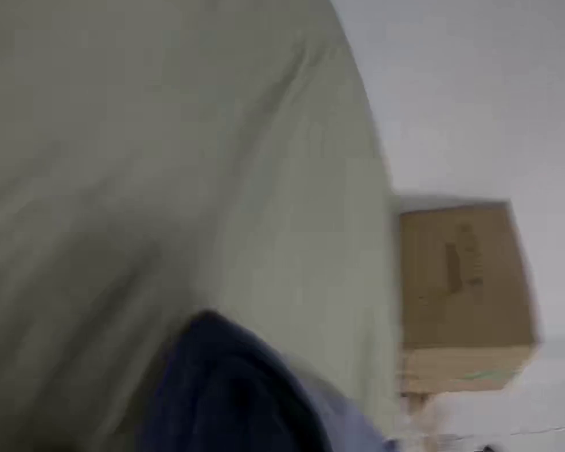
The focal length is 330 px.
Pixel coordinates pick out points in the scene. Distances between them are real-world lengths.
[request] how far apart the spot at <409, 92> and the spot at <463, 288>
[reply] 659 millimeters.
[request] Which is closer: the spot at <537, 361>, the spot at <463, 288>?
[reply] The spot at <463, 288>.
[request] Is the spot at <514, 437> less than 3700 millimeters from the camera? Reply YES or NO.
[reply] YES.
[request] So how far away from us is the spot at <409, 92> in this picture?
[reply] 929 millimeters.
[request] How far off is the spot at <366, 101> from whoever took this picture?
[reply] 872 millimeters.
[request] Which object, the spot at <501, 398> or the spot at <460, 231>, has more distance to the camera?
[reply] The spot at <501, 398>.
